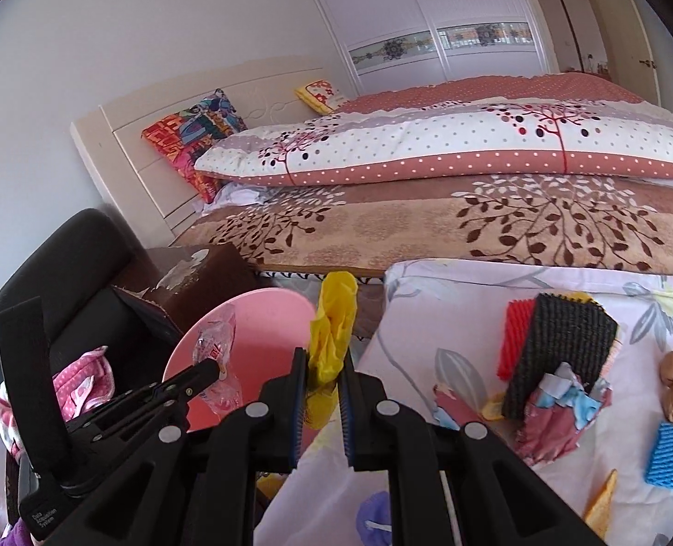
How do the spot at pixel (305, 136) and the flowered cloth at pixel (418, 303) compare, which is closer to the camera? Not visible? Then just say "missing". Answer: flowered cloth at pixel (418, 303)
Of the spot at pixel (291, 164) and the spot at pixel (236, 76), which lies nearer to the camera? Answer: spot at pixel (291, 164)
Point to the pink bin. Not visible? Then just say "missing". Answer: (260, 336)
